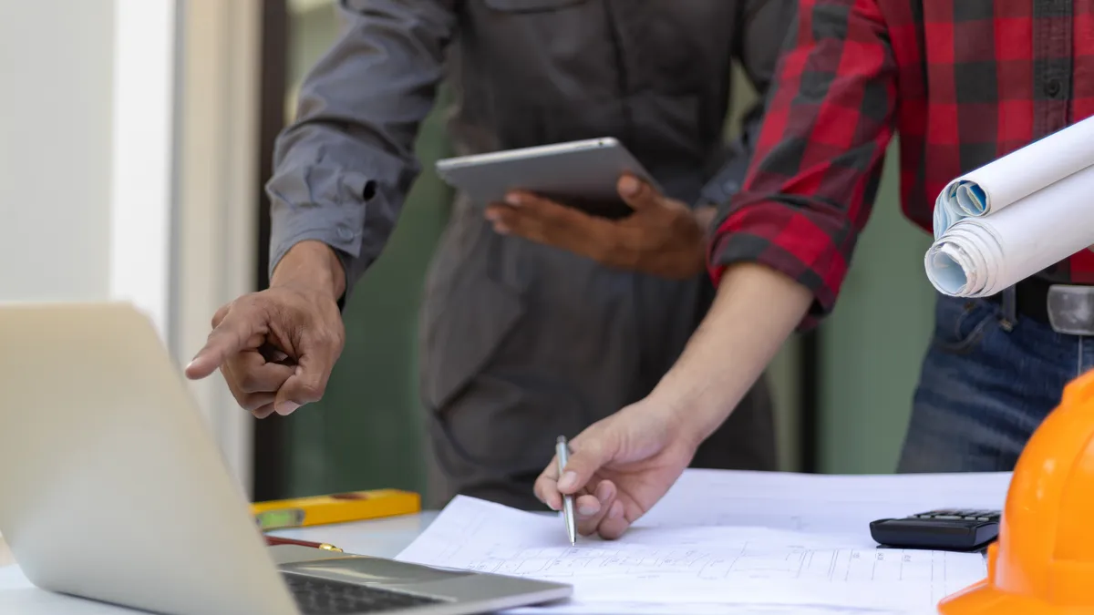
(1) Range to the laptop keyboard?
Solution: around 111 cm
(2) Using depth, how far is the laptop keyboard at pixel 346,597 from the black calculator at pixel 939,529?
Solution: around 48 cm
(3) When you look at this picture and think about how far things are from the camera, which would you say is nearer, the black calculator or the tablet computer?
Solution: the black calculator
